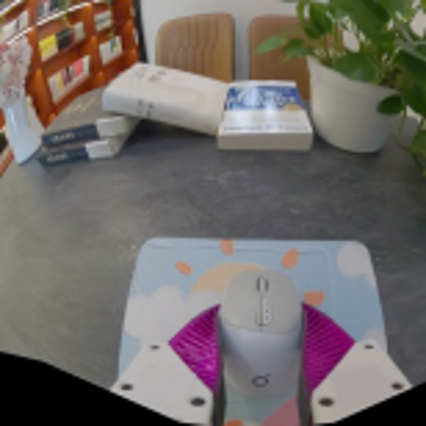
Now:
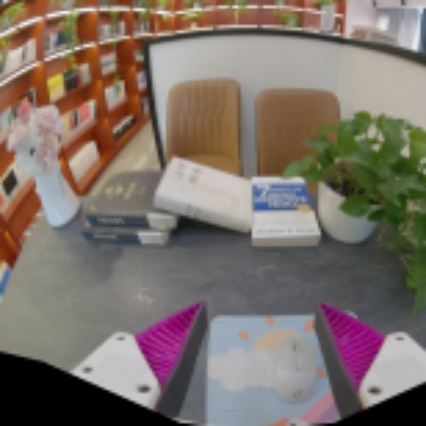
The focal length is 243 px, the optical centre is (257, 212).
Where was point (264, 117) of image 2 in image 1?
[256, 41]
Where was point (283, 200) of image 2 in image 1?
[265, 99]
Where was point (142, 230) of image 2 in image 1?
[90, 142]
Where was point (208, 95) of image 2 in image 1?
[199, 29]
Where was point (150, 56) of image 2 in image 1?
[140, 0]
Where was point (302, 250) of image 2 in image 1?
[288, 155]
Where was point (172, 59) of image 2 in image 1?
[163, 0]
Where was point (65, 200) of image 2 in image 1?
[30, 131]
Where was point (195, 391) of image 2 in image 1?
[106, 349]
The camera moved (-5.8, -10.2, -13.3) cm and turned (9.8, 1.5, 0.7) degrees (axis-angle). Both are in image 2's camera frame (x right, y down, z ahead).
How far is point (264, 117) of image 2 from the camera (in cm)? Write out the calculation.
Match in image 1: (256, 41)
Lens distortion: too large to triangulate
Depth by eye: about 97.4 cm
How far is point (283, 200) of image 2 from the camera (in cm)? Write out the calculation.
Match in image 1: (265, 99)
Lens distortion: too large to triangulate
Depth by eye: about 56.2 cm
